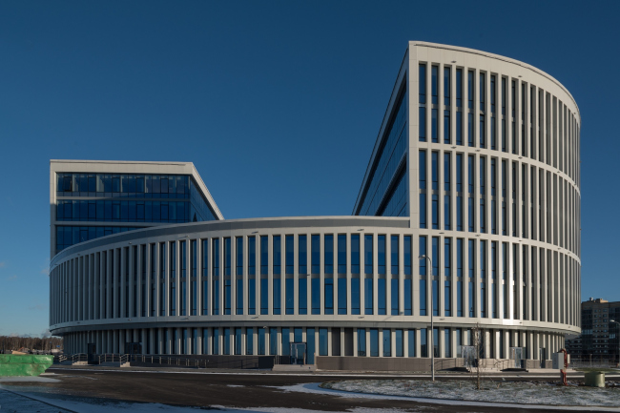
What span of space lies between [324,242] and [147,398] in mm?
34705

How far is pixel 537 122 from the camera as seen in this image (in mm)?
65750

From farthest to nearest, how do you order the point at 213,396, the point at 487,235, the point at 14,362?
the point at 487,235
the point at 14,362
the point at 213,396

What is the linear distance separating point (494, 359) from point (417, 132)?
23.4m

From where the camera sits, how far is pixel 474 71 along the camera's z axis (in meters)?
62.9

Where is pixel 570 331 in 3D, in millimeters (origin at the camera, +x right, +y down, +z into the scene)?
(29836, 14291, 70750)

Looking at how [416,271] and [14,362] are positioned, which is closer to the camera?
[14,362]

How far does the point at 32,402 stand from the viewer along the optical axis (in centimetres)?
2342

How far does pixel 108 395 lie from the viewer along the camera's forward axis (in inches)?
1102

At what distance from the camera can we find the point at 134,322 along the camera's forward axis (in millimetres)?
68250

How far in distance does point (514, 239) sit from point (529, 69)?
18.4 metres

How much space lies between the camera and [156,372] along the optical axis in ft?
167

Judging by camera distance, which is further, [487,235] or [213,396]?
[487,235]

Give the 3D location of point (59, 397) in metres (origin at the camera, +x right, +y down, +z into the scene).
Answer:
(-10.54, 8.03, 26.05)

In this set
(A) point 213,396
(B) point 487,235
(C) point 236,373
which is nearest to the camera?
(A) point 213,396

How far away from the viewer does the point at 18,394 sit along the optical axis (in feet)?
86.7

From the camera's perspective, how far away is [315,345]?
59.8 m

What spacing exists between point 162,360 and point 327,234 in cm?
2192

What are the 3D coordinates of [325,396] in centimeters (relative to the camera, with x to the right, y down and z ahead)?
(72, 874, 2847)

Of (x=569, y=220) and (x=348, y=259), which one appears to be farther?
(x=569, y=220)

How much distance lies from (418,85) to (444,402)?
40.8 metres

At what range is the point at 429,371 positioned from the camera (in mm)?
55875

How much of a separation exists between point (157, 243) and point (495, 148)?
37.2 metres
